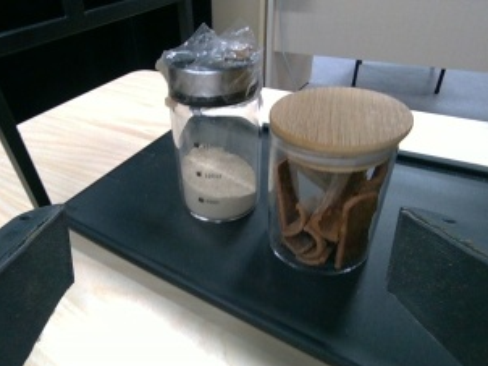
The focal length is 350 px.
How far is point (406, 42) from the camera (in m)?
1.323
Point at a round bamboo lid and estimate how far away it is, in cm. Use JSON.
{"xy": [336, 120], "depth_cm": 17.1}
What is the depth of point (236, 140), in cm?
21.0
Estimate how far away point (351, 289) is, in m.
0.197
